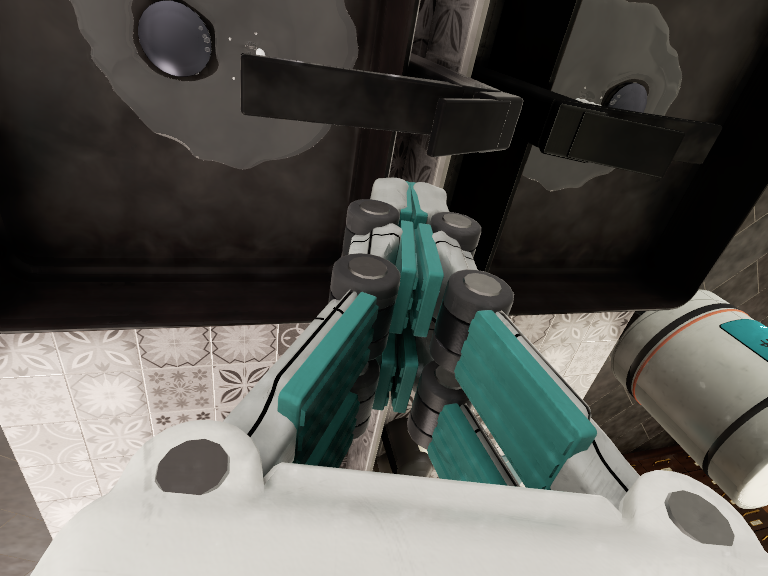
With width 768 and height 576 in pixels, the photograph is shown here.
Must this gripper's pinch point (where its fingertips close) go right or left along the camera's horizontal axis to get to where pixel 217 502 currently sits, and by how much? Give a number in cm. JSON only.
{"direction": "left", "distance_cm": 2.3}

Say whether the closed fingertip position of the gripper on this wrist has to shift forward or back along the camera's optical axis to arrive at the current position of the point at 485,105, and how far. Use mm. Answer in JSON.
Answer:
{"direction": "forward", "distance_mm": 148}

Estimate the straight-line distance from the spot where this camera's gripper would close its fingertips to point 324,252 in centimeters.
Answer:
46.4

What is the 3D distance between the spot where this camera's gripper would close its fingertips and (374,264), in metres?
0.05

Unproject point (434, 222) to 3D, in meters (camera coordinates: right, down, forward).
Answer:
(0.014, -0.018, 0.122)

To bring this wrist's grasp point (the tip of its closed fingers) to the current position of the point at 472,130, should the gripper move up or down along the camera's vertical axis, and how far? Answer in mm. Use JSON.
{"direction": "up", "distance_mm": 101}

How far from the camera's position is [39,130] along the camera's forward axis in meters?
0.44

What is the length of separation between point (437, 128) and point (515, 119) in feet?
0.30

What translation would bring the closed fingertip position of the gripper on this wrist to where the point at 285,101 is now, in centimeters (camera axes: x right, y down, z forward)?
(-7.3, -12.1, 15.2)

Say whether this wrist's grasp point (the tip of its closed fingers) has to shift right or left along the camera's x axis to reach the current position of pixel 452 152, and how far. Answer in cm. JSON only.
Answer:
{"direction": "right", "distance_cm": 4.2}

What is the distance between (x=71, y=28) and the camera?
39.9cm

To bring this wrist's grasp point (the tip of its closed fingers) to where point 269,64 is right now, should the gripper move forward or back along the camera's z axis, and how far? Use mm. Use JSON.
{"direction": "forward", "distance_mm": 137}

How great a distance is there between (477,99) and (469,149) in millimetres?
33

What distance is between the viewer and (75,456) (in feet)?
2.39

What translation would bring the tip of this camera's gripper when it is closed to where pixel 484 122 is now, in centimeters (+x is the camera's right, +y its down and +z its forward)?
(6.5, -10.8, 15.7)

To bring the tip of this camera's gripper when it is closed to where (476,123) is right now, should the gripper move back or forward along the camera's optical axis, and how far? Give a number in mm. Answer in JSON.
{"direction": "forward", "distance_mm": 151}

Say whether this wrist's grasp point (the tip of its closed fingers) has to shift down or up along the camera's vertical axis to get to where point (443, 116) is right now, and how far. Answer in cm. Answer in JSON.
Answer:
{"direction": "up", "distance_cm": 9.9}

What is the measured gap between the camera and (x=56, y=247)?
1.652ft

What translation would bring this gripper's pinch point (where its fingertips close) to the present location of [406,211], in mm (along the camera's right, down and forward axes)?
(1, -14, -21)

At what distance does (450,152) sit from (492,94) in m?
0.06
